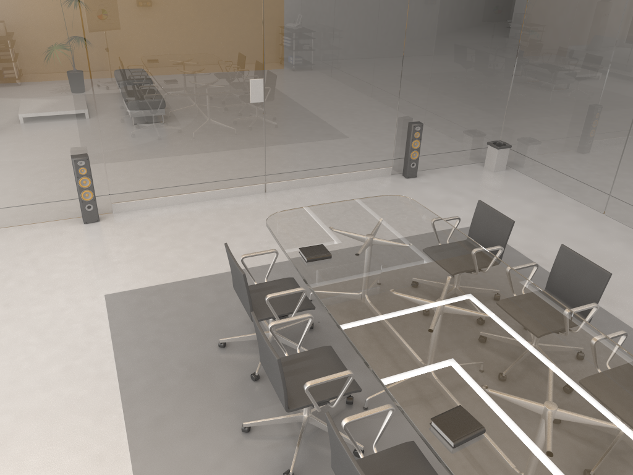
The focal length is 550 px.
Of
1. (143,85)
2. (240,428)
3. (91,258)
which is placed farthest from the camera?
(143,85)

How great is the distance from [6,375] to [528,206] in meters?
5.42

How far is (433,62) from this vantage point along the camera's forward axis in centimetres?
660

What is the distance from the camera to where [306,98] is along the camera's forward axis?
6.14 m

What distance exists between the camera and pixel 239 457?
3.13m

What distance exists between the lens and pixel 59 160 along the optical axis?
5408mm

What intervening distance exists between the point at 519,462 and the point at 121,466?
211 cm

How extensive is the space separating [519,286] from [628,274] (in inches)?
88.7

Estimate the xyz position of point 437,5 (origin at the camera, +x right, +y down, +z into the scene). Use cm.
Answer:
(139, -266, 629)

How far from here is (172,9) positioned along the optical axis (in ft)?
17.0

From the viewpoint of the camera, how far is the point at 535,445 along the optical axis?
7.77 feet

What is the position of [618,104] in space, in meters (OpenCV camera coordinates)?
(3.22, -1.42, 5.85)

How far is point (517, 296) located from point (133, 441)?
246cm

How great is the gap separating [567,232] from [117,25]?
4.95 meters

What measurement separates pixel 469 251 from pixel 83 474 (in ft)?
9.14

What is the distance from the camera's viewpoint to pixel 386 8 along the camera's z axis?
6.04 metres

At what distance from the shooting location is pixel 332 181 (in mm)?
6767

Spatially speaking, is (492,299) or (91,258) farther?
(91,258)

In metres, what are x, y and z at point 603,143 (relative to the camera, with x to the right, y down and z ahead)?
(3.19, -1.04, 6.10)

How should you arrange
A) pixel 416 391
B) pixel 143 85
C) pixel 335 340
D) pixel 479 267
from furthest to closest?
1. pixel 143 85
2. pixel 335 340
3. pixel 479 267
4. pixel 416 391

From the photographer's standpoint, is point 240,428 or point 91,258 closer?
point 240,428

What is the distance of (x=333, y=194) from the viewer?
6.49 metres
